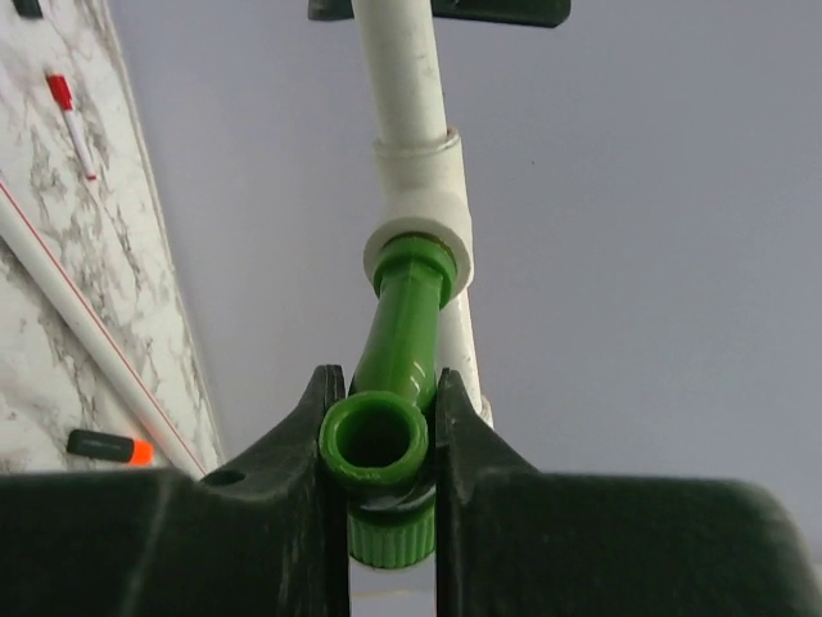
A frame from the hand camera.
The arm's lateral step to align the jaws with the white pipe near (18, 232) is 13.1 in left.
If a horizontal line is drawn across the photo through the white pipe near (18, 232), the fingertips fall below it.
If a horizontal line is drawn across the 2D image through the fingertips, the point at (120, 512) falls below it.
